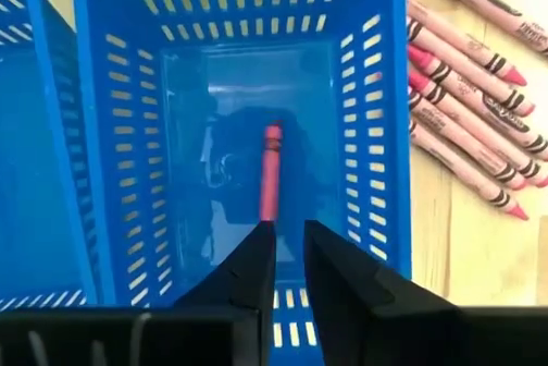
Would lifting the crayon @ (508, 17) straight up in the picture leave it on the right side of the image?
yes

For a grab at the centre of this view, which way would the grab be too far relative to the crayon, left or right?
left

